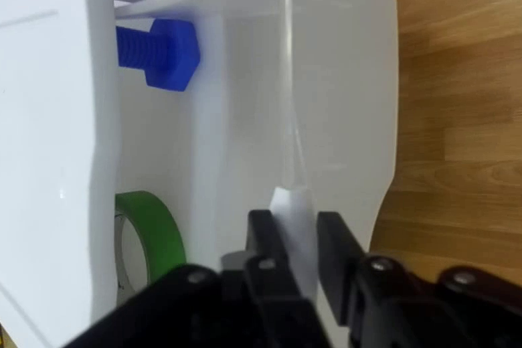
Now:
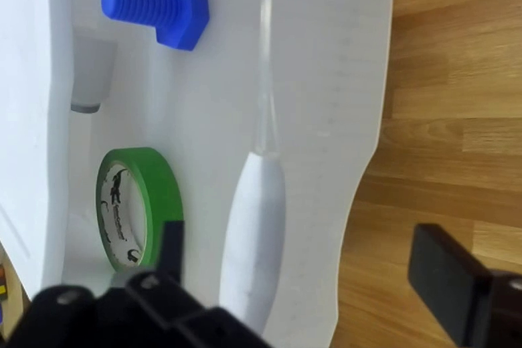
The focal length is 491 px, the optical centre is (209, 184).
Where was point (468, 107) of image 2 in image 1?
out of view
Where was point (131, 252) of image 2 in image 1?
hidden
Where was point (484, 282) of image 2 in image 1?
on the gripper
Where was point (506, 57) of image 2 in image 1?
out of view
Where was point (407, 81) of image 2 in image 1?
[461, 120]
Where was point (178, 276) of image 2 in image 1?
on the gripper
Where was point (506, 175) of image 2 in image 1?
out of view
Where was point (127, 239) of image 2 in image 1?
hidden
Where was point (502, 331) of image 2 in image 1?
on the gripper
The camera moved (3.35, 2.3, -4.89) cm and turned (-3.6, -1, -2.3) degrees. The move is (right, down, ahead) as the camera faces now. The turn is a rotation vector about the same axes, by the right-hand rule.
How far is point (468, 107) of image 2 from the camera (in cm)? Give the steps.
Match in image 1: out of view, so can't triangulate
Depth by eye ≈ 37.7 cm
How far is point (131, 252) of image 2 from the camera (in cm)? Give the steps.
Match in image 1: hidden, so can't triangulate
Depth by eye ≈ 38.1 cm
